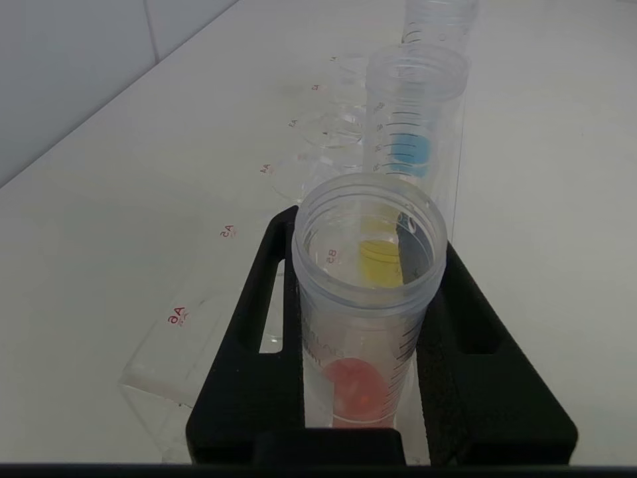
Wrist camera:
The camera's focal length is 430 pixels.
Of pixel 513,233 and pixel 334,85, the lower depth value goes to pixel 513,233.
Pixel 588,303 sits 9.0 in from the camera.
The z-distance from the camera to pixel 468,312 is 3.5 in.
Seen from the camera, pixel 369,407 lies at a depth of 4.6 in.
